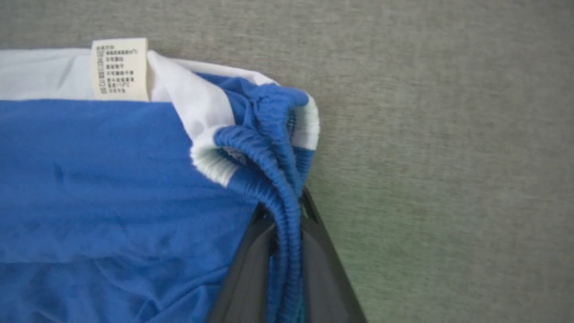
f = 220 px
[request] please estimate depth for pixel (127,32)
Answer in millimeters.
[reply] approximately 107 millimeters
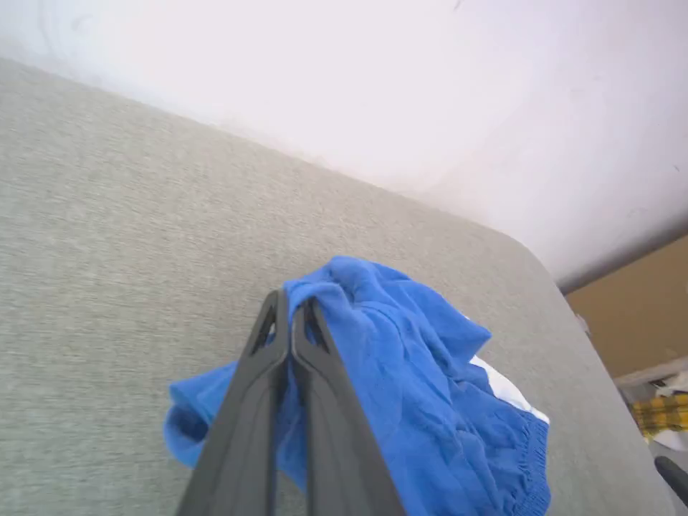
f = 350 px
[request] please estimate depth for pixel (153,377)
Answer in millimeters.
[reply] approximately 178 millimeters
